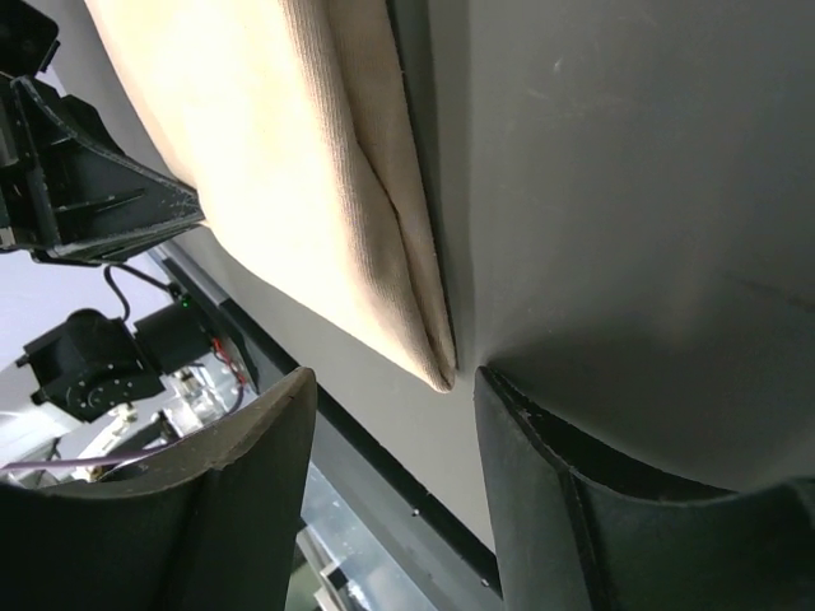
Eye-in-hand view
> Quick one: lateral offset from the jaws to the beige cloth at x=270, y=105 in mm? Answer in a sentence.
I'd say 32 millimeters to the left.
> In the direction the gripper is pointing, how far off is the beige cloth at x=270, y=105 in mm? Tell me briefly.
About 43 millimeters, forward only.
